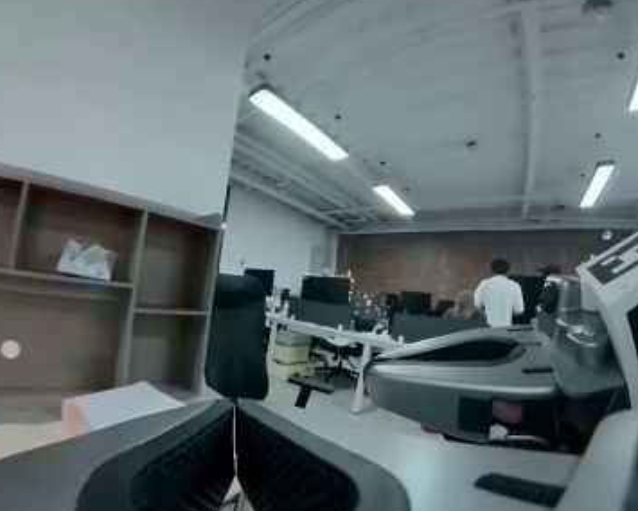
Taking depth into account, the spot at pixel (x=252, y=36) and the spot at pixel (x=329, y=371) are 3.8m apart.
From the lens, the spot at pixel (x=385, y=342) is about 2.5m away.
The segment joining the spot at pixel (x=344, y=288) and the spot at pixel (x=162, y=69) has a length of 2.5m.
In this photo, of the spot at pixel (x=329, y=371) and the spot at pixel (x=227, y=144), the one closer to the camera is the spot at pixel (x=227, y=144).
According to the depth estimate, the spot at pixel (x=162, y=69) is 0.7m from the camera.
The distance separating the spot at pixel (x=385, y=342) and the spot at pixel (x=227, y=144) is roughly 2.1m.
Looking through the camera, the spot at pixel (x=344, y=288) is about 2.9m away.
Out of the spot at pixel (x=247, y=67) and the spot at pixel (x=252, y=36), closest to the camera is the spot at pixel (x=252, y=36).
